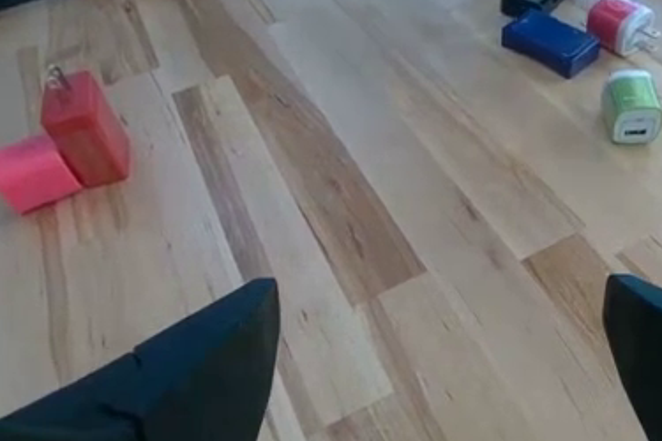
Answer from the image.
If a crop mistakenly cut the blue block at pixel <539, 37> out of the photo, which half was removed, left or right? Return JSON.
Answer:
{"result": "right"}
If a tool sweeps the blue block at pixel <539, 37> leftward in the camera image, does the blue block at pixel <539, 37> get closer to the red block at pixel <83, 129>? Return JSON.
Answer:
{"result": "yes"}
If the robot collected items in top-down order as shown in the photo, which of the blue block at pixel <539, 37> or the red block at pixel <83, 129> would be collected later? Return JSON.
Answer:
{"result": "the red block"}
